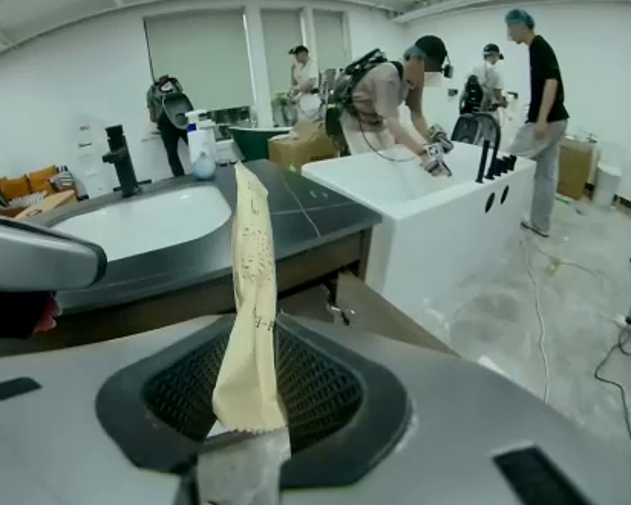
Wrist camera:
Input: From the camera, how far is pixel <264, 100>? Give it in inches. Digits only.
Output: 123.4
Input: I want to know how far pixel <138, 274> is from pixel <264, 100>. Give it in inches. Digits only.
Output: 151.3
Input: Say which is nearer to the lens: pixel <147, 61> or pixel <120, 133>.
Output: pixel <120, 133>
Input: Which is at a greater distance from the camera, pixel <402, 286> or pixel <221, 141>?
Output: pixel <221, 141>
